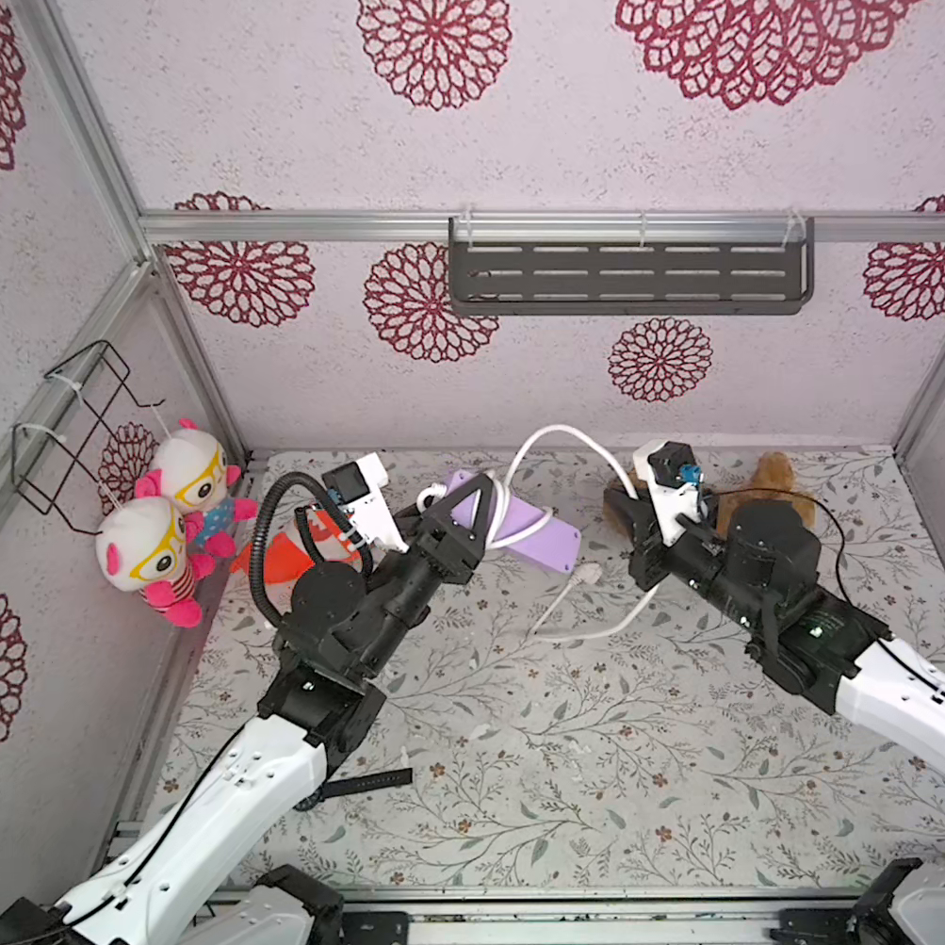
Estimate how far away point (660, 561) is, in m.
0.655
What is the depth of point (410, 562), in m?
0.622
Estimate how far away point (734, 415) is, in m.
1.238
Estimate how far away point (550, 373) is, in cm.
117.0
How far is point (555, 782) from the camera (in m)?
0.877
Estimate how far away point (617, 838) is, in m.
0.834
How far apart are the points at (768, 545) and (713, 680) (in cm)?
48.1
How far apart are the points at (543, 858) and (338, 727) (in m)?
0.390
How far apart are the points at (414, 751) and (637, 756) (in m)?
0.287
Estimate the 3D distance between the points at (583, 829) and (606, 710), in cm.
15.5
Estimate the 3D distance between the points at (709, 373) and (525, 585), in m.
0.474
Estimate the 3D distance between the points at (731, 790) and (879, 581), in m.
0.422
